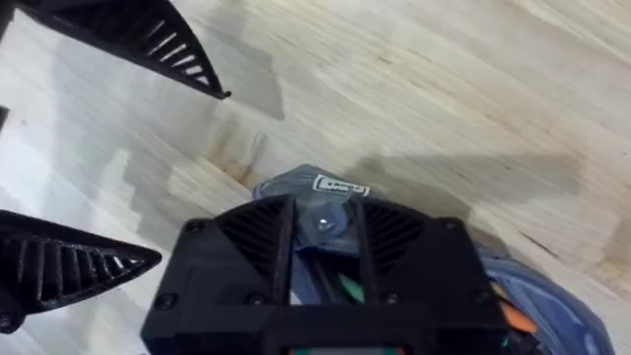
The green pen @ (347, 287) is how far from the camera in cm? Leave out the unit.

20.4

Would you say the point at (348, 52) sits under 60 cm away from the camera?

yes

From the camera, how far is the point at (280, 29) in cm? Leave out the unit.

29.7

